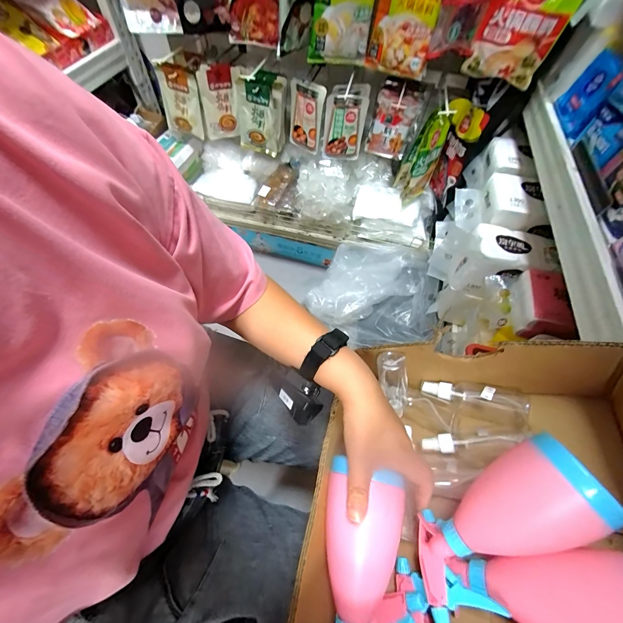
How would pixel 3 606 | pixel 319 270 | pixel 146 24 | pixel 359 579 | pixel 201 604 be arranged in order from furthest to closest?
pixel 319 270, pixel 146 24, pixel 201 604, pixel 359 579, pixel 3 606

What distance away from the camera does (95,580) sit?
0.18 metres

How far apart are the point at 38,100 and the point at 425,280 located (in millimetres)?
914

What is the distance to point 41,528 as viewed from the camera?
15.1cm

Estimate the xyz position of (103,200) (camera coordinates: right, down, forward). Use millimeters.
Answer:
(-119, -64, 165)

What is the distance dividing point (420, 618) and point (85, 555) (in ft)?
1.09

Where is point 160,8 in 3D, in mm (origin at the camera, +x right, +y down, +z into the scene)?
(-364, -728, 694)

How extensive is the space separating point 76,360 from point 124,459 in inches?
2.97

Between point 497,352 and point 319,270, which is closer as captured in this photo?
point 497,352

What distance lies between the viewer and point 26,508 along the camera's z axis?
149mm

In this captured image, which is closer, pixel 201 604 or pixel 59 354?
pixel 59 354

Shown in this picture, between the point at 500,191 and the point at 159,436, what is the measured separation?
2.825ft

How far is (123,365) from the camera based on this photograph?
192 mm

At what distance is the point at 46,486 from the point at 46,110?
19.8 cm

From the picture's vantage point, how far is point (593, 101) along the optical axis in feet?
1.82

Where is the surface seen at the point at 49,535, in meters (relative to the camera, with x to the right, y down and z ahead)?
(-0.139, 0.118, 0.153)

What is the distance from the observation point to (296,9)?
0.67 m

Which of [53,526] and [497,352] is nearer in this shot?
[53,526]

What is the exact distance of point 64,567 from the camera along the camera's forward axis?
0.15m

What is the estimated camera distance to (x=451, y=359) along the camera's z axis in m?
0.38

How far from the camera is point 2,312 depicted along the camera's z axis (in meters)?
0.14

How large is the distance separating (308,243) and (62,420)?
98.5 cm

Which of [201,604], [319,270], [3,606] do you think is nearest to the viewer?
[3,606]
